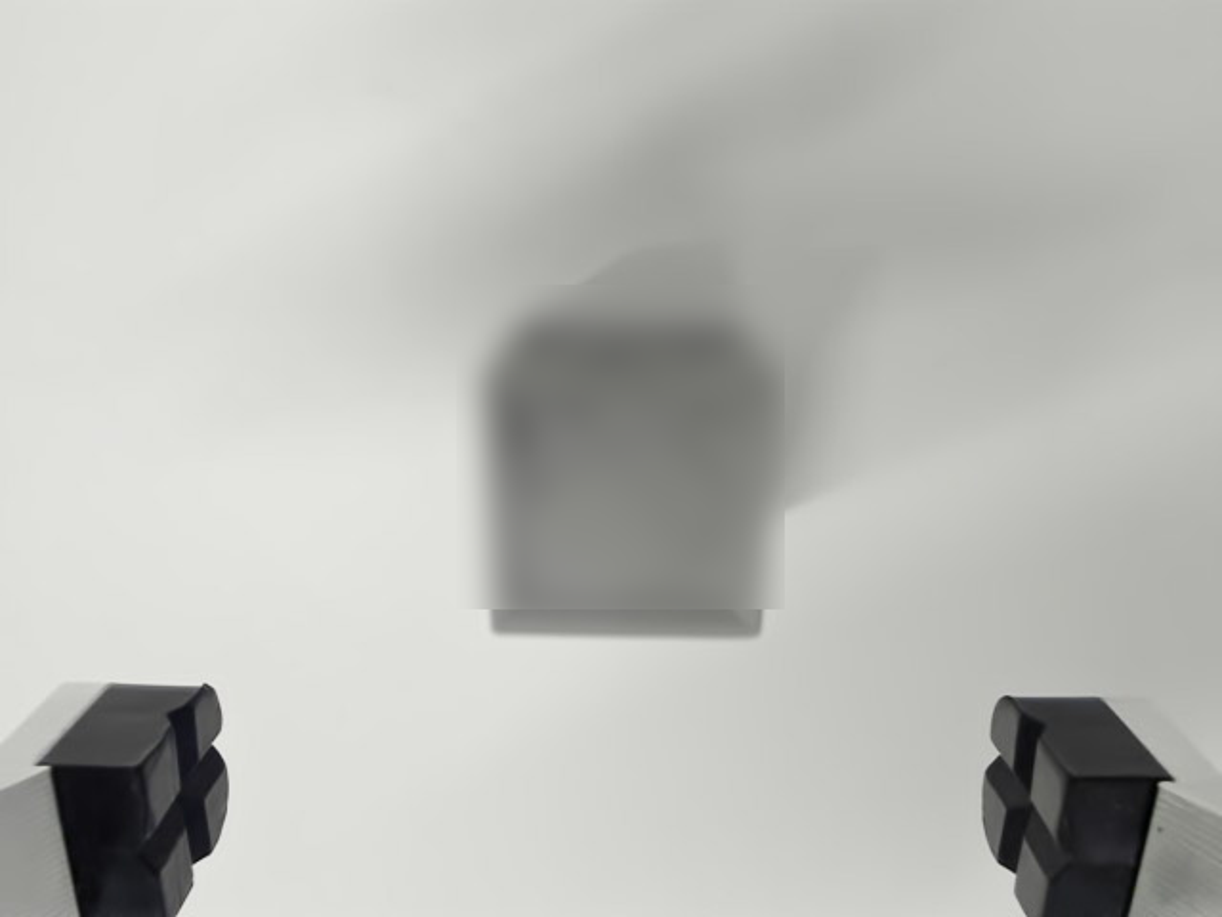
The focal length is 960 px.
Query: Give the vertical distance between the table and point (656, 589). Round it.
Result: 5 cm
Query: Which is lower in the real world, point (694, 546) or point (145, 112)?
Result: Point (145, 112)
